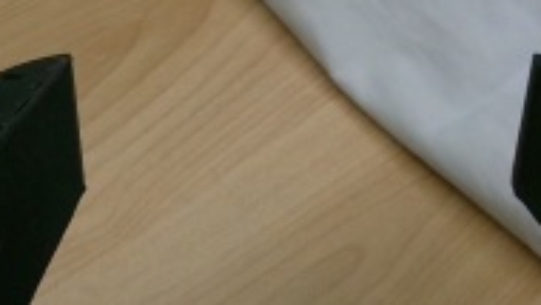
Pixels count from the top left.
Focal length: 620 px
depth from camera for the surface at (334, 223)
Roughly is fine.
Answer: Approximately 20 cm
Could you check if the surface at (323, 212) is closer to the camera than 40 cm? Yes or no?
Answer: Yes
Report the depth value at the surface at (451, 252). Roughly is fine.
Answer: Approximately 19 cm
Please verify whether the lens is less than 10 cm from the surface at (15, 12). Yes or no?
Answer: No
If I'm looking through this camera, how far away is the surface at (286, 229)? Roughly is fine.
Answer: Approximately 20 cm
